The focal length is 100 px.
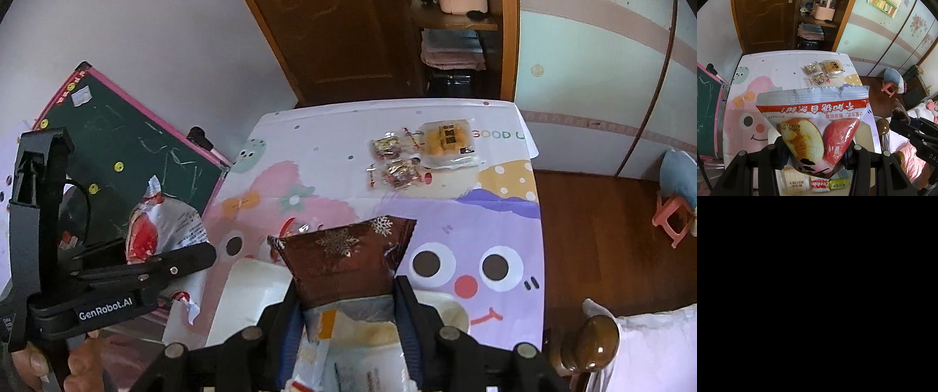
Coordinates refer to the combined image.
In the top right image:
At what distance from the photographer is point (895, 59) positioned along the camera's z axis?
3.951 ft

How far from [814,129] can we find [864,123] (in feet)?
1.043

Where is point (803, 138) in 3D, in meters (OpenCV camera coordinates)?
(-0.009, 0.026, 0.062)

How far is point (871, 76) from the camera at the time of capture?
1.589 m

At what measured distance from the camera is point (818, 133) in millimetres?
63

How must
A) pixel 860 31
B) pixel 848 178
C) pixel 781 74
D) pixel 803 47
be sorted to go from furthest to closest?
1. pixel 803 47
2. pixel 860 31
3. pixel 781 74
4. pixel 848 178

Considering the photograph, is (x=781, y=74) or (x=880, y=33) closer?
(x=781, y=74)

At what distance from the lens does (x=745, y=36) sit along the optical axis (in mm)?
1028

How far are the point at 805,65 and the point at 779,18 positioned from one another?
109.2 cm

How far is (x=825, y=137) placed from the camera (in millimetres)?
62

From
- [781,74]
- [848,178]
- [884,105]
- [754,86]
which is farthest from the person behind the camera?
[884,105]

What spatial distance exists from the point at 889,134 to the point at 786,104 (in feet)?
2.417

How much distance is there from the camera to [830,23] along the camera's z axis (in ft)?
2.573

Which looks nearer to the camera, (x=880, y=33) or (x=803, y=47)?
(x=880, y=33)

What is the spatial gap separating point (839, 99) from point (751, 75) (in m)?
0.479

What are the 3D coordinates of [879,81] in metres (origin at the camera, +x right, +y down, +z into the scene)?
(1.143, -0.314, 1.622)

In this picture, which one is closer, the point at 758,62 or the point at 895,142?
the point at 758,62

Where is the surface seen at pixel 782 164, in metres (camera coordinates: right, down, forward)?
(-0.026, 0.049, 0.061)

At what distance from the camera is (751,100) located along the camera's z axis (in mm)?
351

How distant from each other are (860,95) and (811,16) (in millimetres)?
1139

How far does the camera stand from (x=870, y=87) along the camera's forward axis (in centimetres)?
149.3

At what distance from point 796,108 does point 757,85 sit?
1.325ft

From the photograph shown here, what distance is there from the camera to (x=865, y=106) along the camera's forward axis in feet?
0.234
